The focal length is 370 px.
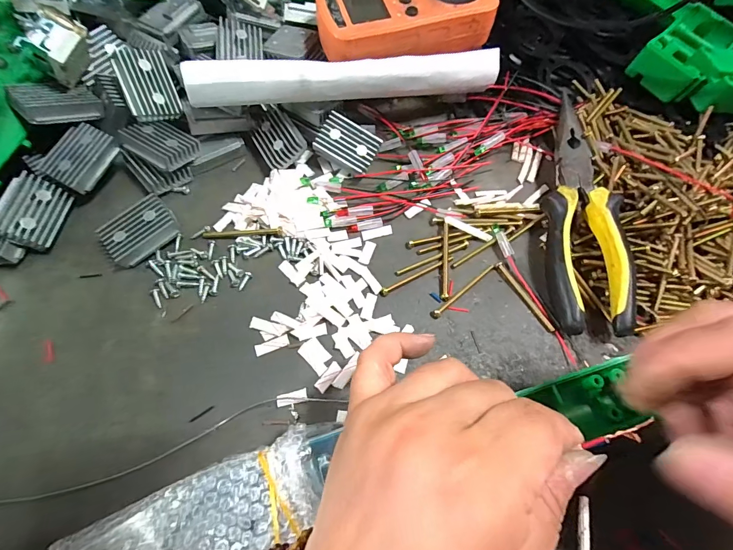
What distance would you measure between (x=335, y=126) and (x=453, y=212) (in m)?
0.11

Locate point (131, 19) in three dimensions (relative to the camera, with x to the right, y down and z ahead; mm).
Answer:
(-195, -212, 309)

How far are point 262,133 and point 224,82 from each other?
2.09 inches

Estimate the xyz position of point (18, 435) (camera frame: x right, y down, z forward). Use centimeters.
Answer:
(-19.3, 8.9, 20.6)

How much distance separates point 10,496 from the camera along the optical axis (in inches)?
7.61

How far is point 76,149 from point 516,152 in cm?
33.0

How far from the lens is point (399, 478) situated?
11.6cm

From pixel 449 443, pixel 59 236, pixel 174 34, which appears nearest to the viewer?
pixel 449 443

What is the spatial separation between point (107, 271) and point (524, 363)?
283mm

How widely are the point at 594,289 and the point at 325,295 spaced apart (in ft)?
0.59

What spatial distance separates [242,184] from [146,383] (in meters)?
0.15

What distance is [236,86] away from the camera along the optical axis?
9.58 inches

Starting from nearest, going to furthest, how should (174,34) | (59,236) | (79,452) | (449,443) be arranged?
1. (449,443)
2. (79,452)
3. (59,236)
4. (174,34)

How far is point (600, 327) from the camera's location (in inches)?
9.50

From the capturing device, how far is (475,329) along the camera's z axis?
24.3 centimetres

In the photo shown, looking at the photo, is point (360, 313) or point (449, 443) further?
point (360, 313)

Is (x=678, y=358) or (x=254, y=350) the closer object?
(x=678, y=358)

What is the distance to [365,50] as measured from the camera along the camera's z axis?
260 millimetres

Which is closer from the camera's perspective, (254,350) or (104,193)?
(254,350)

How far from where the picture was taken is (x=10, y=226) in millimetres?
238

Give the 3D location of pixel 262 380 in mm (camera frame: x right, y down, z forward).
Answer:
(-63, 63, 224)

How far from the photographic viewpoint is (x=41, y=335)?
0.23 m

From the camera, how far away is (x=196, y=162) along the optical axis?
27.9 centimetres
